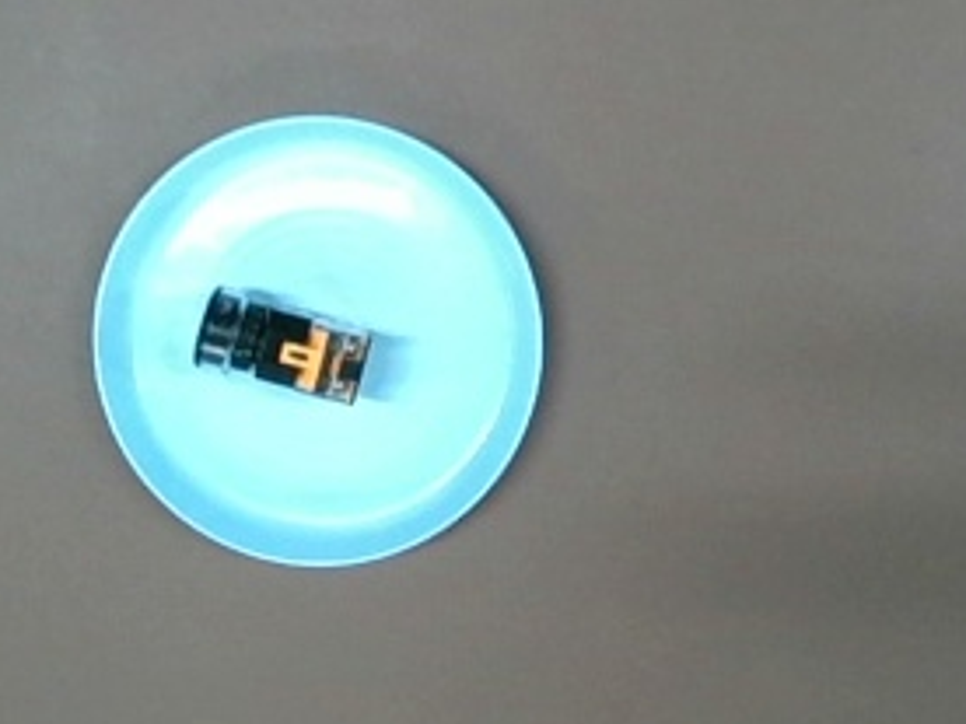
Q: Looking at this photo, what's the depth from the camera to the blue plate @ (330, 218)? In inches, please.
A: about 22.2 in
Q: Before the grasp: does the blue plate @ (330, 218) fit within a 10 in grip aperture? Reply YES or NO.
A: YES
